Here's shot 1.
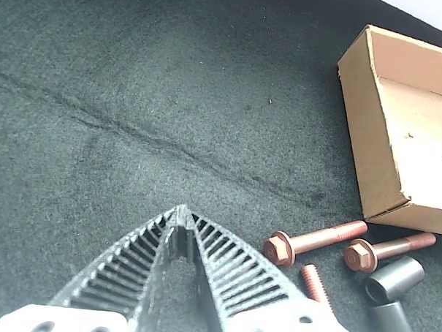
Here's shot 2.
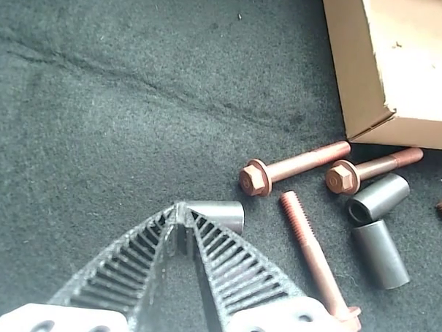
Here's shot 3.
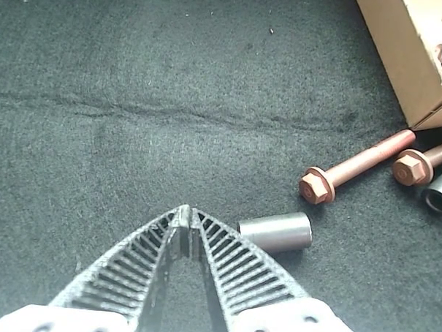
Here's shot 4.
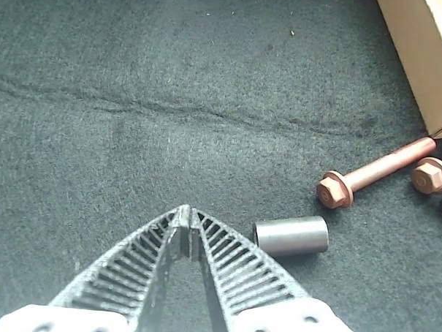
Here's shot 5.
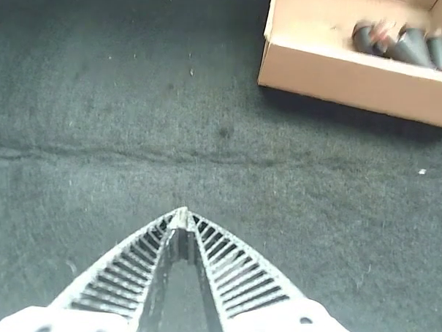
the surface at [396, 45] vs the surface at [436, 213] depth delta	0.056 m
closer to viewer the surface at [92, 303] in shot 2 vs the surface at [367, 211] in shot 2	the surface at [92, 303] in shot 2
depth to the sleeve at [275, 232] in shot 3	0.146 m
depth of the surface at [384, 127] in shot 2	0.181 m
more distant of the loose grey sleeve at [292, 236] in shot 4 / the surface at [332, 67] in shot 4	the surface at [332, 67] in shot 4
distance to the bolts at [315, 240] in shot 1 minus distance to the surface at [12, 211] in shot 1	0.030 m
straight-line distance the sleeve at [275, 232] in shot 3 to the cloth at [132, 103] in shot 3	0.108 m
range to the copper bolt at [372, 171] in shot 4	0.167 m
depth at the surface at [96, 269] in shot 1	0.092 m
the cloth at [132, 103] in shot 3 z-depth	0.189 m
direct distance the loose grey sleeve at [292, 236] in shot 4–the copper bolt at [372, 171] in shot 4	0.056 m
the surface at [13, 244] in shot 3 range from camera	0.156 m
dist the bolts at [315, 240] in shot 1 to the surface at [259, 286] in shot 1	0.104 m
